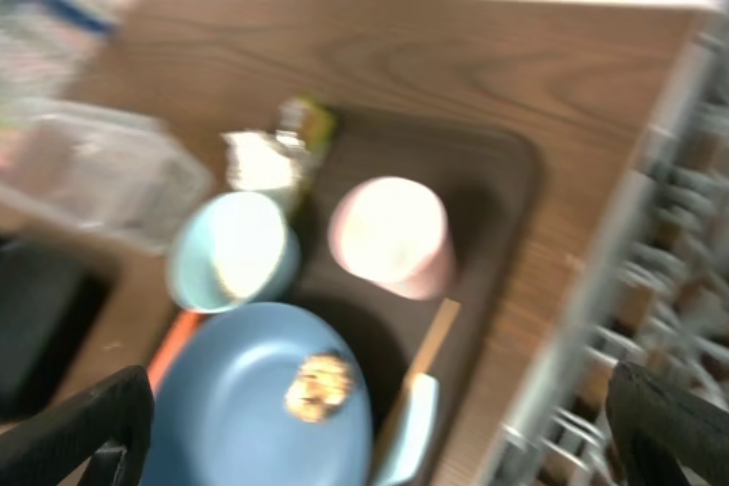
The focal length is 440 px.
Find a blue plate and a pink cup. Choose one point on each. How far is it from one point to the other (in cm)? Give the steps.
Blue plate: pixel (230, 440), depth ≈ 37.2 cm
Pink cup: pixel (390, 238), depth ≈ 34.1 cm
Gap in the image plane ≈ 21.9 cm
Depth gap = 37.2 - 34.1 = 3.1 cm
Distance = sqrt(gap in the image plane^2 + depth gap^2) = sqrt(21.9^2 + 3.1^2) = 22.1 cm
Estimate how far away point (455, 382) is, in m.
0.327
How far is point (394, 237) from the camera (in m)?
0.342
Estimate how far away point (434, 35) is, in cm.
49.1
